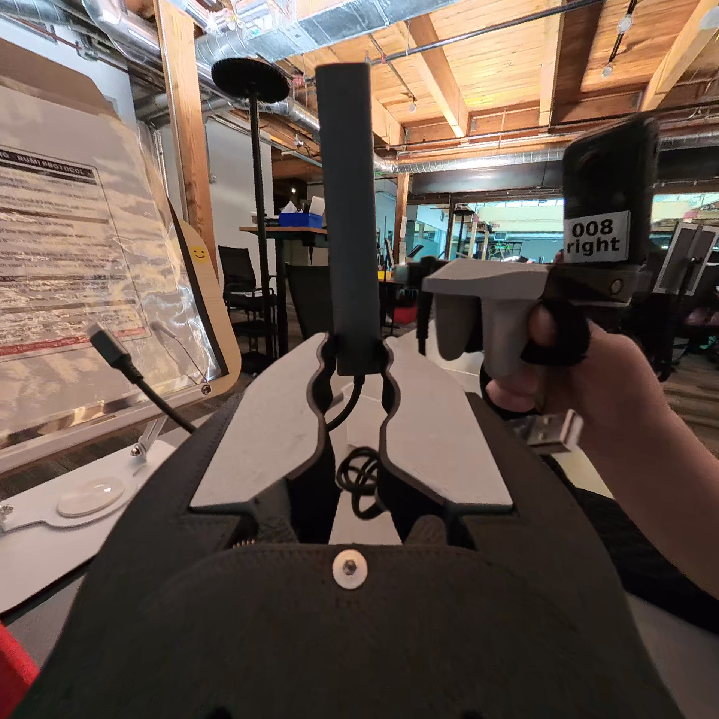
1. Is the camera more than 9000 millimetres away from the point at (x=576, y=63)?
no
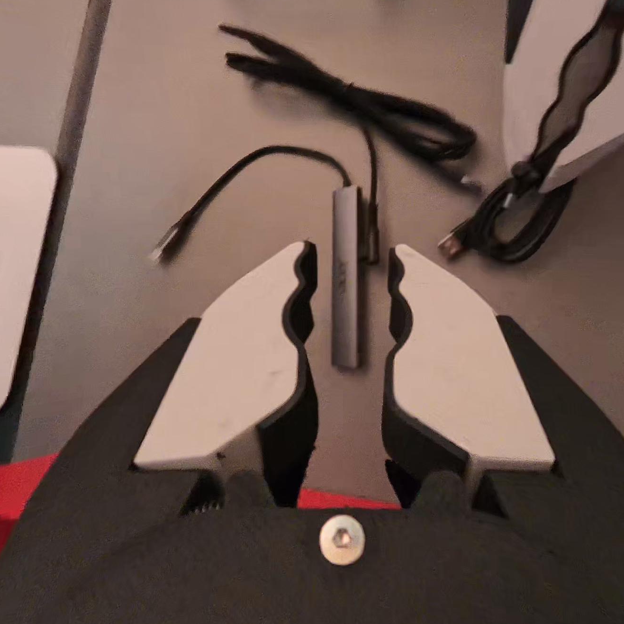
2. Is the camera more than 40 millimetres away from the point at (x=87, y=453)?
yes
